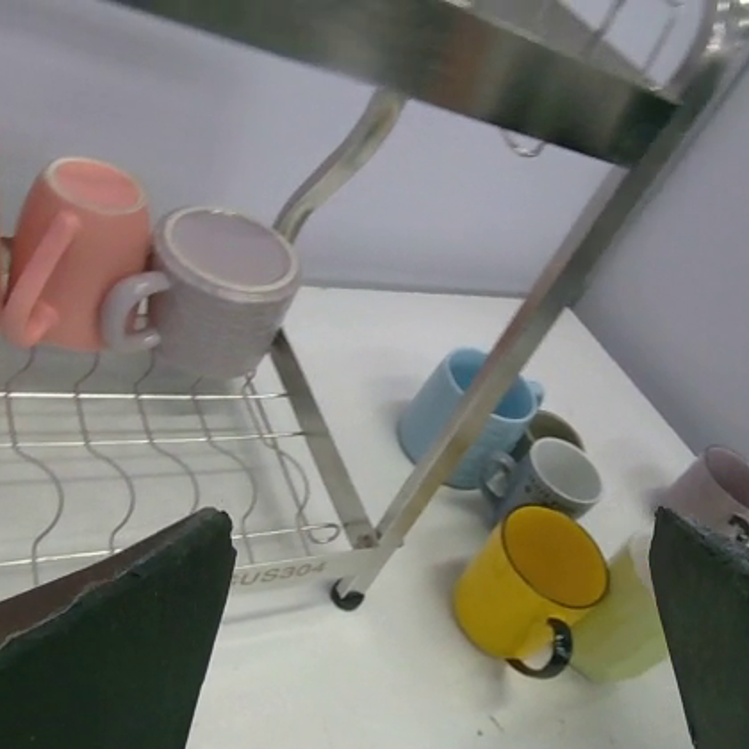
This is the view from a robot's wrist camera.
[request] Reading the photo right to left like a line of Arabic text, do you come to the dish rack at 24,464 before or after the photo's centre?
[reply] after
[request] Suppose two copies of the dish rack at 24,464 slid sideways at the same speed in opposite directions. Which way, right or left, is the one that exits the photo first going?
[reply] left
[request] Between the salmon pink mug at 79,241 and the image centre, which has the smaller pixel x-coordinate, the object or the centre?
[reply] the object
